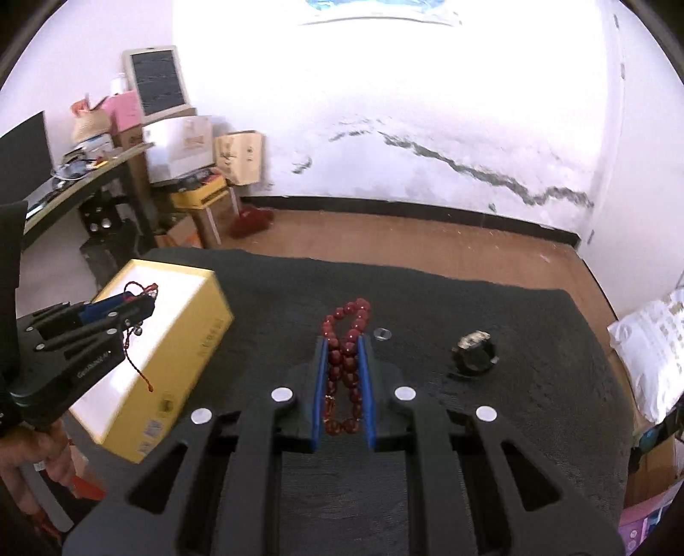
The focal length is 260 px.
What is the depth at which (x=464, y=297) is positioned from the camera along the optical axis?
0.451 m

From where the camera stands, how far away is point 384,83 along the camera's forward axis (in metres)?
1.113

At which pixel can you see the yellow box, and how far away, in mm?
[188,342], 325 mm

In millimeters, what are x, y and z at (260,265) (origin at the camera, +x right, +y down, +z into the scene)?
(-180, -31, 549)

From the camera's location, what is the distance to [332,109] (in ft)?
4.153

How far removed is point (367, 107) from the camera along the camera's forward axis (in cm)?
122.8

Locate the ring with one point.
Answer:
(381, 334)

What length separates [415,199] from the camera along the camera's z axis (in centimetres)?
152.0

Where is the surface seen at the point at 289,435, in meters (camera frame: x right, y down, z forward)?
(-0.016, 0.045, 0.065)

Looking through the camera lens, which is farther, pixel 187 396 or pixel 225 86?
pixel 225 86

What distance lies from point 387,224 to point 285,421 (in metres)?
1.545

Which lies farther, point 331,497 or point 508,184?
point 508,184

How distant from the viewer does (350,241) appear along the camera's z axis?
1.422m

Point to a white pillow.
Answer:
[650,338]

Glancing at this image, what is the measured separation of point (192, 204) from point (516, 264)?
1.807 metres

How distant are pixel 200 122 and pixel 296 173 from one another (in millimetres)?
713

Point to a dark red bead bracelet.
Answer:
[345,355]

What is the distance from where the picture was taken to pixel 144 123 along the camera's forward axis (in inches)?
38.47

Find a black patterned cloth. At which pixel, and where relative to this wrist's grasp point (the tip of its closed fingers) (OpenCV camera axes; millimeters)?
[492, 308], offset (271, 16, 294)

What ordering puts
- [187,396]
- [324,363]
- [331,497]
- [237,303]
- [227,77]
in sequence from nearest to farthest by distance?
[324,363], [331,497], [187,396], [237,303], [227,77]

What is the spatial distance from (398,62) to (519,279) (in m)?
1.309

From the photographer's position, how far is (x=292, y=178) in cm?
160.8
